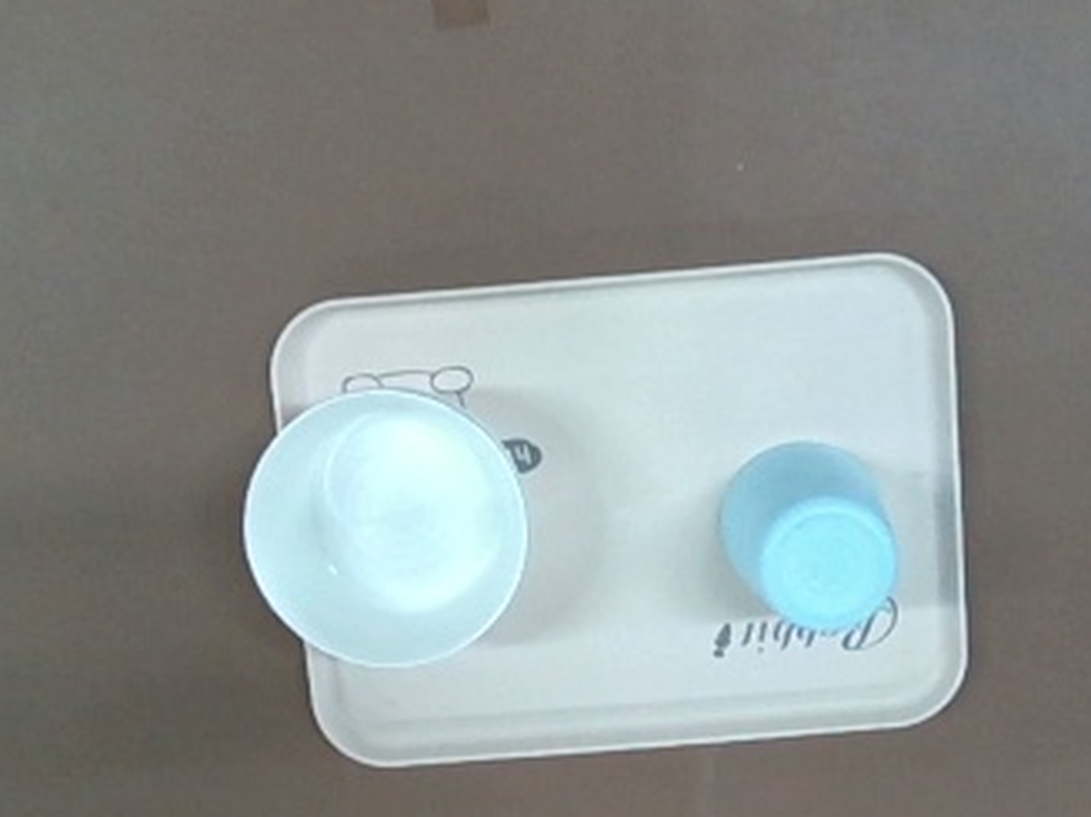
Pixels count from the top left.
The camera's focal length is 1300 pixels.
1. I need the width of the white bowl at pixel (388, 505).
About 4.7 inches.
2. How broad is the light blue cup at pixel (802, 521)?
About 2.6 inches.
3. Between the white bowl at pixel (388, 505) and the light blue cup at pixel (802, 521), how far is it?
About 7.4 inches.
